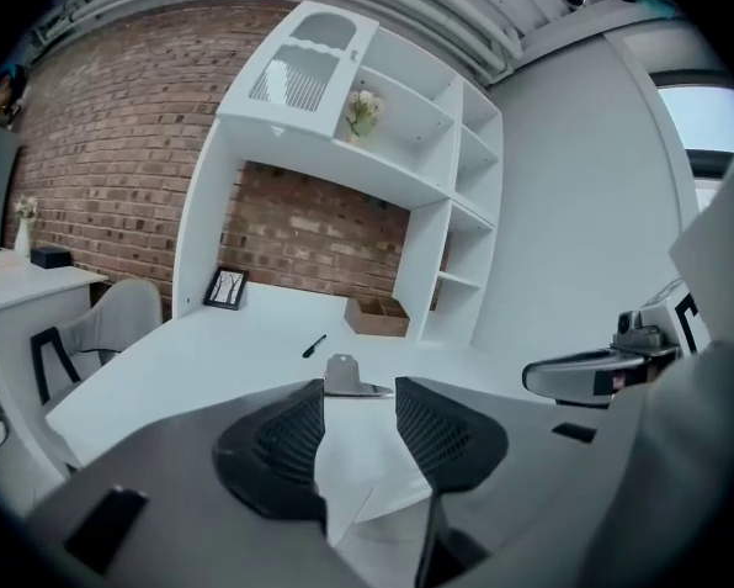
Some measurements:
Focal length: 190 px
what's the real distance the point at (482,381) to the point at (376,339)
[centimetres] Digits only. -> 33.1
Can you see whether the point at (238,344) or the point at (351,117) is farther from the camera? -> point at (351,117)
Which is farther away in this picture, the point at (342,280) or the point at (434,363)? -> point at (342,280)
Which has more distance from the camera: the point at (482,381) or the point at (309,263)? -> point at (309,263)
